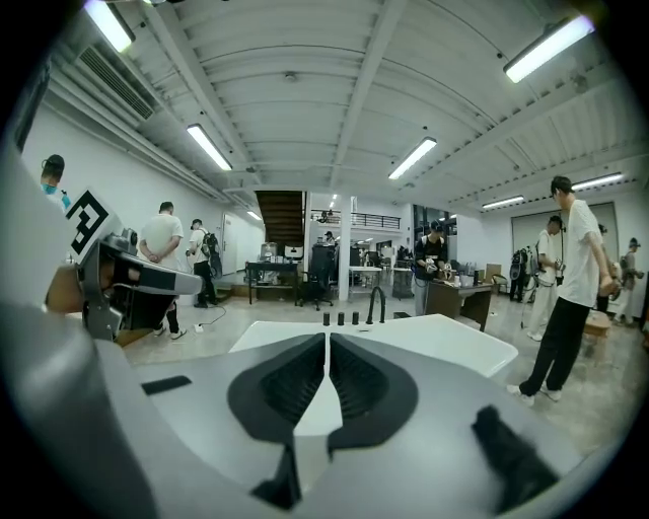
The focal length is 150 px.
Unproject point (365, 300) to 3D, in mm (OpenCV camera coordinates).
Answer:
(917, 1002, 3590)

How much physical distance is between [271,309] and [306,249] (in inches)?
66.68

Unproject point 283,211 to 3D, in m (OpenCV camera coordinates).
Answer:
(-1.344, -1.457, 4.438)

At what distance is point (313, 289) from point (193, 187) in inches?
144.13

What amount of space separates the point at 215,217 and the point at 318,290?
12.708ft

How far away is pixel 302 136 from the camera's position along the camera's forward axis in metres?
2.043

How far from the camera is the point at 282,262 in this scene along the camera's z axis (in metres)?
4.002

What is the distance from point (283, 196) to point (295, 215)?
0.743m

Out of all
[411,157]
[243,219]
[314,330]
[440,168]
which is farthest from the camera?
[243,219]

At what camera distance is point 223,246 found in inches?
175.16

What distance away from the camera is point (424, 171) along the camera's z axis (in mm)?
2686

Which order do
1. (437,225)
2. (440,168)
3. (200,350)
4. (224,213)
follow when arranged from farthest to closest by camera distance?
1. (224,213)
2. (440,168)
3. (437,225)
4. (200,350)

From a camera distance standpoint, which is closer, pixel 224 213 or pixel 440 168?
pixel 440 168

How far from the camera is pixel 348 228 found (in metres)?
3.613

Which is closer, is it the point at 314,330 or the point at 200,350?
the point at 314,330

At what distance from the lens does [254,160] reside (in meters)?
2.638

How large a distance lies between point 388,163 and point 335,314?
3.106m

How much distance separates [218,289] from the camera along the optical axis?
10.222ft

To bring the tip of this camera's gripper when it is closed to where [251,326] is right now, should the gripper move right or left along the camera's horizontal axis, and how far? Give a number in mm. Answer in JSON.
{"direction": "left", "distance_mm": 490}

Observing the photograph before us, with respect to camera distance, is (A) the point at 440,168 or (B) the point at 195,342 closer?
(B) the point at 195,342

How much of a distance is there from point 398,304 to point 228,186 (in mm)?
5122

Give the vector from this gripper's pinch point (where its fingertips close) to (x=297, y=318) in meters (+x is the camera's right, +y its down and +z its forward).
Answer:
(-0.497, 0.945, 2.338)

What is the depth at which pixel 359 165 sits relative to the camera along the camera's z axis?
2855mm

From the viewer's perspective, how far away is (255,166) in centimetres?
276.7

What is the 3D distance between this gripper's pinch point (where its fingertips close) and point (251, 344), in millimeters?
893

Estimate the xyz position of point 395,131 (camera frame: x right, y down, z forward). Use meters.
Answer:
(1.007, -1.893, 1.761)

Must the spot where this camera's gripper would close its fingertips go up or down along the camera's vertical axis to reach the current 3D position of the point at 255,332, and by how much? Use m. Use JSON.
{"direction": "down", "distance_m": 0.411}
